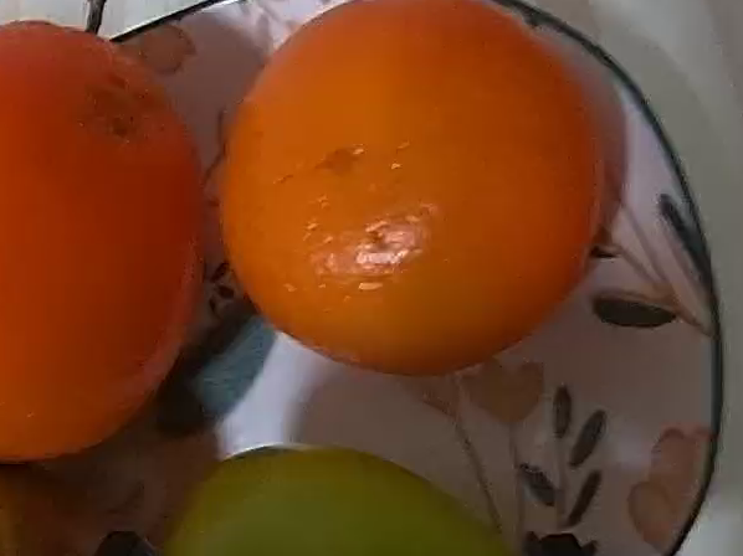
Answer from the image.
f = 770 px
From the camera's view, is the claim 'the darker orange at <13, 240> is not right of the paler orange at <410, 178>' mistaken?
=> no
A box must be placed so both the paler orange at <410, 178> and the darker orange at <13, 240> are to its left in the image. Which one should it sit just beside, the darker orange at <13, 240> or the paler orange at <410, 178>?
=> the paler orange
